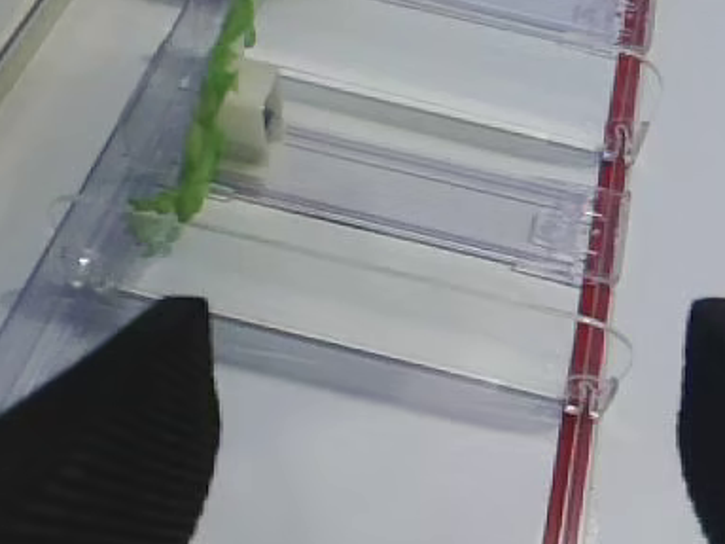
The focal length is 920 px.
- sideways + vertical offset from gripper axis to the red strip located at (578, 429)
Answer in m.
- The alignment correction needed for the red strip located at (578, 429) in the gripper's frame is 0.040 m right and 0.122 m down.
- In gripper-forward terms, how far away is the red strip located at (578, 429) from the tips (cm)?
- The red strip located at (578, 429) lies ahead of the gripper tips, along the gripper axis, by 13.7 cm.
